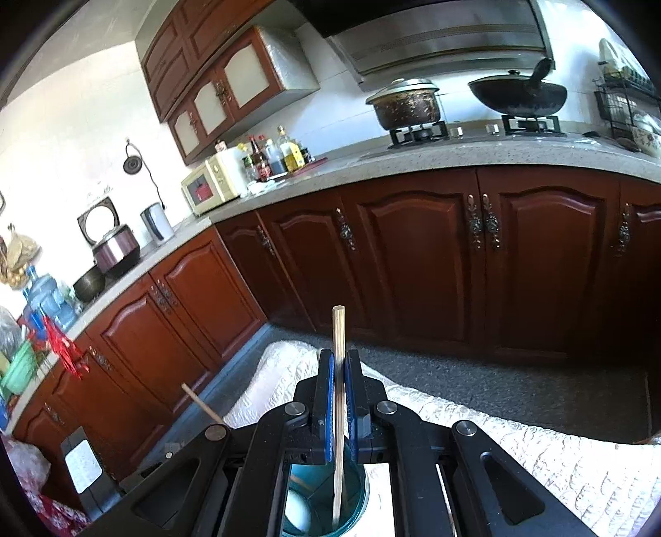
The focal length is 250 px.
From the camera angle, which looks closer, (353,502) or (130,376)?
(353,502)

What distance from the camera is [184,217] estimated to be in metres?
1.476

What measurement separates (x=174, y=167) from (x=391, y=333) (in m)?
1.725

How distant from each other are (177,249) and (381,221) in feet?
3.029

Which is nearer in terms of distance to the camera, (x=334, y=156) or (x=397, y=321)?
(x=397, y=321)

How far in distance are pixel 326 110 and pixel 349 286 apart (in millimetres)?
898

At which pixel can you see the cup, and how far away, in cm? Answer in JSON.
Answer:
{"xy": [351, 487], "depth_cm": 18.7}

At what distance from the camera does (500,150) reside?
0.389 metres

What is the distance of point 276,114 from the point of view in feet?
3.823

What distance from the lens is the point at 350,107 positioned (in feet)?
3.167

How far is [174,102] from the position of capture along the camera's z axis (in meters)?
1.026

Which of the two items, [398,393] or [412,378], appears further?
[412,378]

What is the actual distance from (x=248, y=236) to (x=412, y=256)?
2.346 feet

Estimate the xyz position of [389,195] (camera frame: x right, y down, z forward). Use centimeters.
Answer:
(15.0, -26.0, 63.2)

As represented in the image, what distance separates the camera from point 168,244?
3.205 ft

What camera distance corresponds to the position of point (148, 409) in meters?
0.929

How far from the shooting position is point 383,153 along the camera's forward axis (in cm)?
62.8

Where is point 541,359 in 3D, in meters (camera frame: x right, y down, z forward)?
(0.726, 0.231, 0.642)
